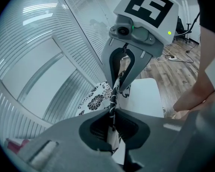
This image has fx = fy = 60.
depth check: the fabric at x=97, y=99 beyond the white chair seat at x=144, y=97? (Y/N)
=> Y
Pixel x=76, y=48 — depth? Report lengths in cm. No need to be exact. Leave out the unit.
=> 39
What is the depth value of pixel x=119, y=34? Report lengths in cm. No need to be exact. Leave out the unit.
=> 8
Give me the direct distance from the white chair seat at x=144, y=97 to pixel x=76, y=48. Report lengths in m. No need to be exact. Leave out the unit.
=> 0.59
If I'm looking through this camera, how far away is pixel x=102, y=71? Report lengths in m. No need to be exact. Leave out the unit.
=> 0.73
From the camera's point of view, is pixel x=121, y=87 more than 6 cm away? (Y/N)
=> Y
